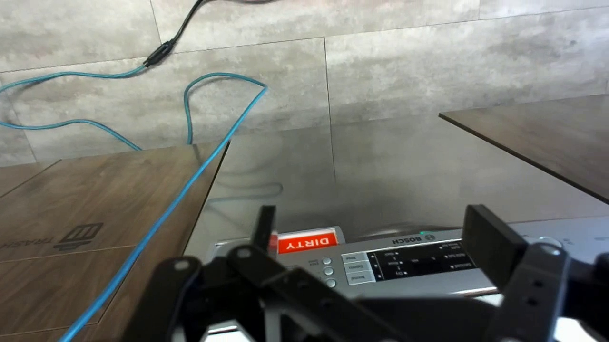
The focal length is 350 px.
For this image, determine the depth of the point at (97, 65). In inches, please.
About 39 inches.

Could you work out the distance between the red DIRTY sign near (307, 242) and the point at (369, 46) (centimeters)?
About 74 centimeters.

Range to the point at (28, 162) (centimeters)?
Looks like 109 centimeters.

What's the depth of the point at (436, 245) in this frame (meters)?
Looks like 0.41 meters.

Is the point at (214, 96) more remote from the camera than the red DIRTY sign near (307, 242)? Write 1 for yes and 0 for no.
1

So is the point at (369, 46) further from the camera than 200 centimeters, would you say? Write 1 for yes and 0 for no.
0

